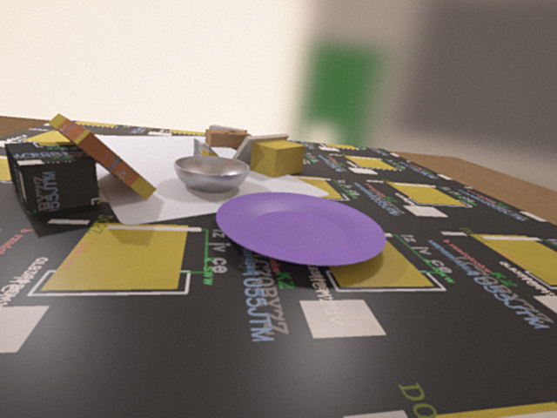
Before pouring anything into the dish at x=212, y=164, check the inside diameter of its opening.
About 13 cm
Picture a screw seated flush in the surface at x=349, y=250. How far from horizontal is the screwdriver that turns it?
About 72 deg
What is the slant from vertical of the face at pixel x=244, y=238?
About 74 deg
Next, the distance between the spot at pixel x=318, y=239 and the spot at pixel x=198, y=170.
About 31 cm
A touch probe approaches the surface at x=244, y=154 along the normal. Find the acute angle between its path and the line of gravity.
About 55 deg
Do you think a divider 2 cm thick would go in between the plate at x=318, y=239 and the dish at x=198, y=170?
Yes
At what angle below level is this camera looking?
About 21 deg
